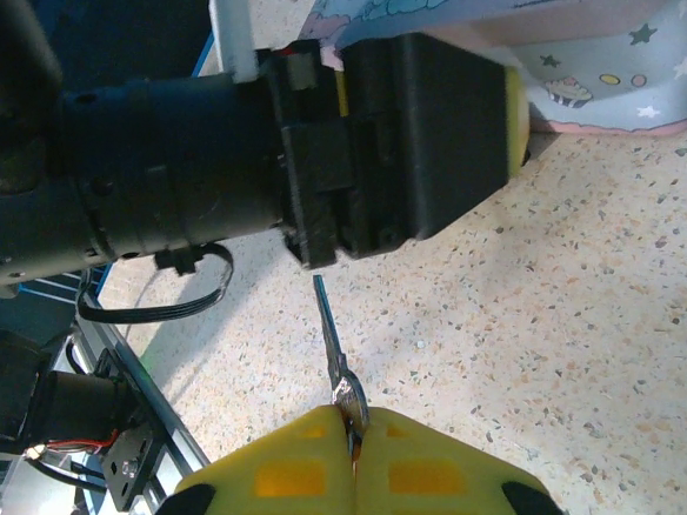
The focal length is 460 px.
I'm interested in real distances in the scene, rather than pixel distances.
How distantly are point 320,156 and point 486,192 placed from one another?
2.22 inches

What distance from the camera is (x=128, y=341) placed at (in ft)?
1.581

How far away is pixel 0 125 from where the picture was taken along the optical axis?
99mm

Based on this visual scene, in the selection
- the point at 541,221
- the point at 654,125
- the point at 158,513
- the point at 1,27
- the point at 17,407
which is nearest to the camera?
the point at 158,513

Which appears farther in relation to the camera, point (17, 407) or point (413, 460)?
point (17, 407)

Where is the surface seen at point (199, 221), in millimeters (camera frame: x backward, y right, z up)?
(-140, -44, 11)

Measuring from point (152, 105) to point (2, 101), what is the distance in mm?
39

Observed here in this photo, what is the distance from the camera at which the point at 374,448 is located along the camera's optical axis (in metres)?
0.073

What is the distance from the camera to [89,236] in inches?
5.15

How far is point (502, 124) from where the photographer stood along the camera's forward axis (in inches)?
5.60

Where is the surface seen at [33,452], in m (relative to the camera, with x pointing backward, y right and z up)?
(-0.362, -0.245, -0.154)

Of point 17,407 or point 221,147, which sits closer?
point 221,147

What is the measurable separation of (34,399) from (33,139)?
326mm

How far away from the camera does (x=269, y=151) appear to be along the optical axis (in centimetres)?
13.8

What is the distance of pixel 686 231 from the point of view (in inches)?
5.89

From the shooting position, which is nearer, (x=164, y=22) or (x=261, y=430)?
(x=261, y=430)

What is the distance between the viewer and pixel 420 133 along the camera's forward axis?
0.427ft

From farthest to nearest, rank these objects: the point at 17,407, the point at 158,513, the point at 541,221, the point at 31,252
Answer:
the point at 17,407, the point at 541,221, the point at 31,252, the point at 158,513

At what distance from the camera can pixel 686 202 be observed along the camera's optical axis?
0.152 m

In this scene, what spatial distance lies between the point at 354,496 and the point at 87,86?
737mm

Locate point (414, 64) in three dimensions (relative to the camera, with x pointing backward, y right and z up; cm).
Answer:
(-12.4, 1.9, 5.2)

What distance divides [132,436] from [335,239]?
0.332 metres

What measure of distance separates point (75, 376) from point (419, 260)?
13.08 inches
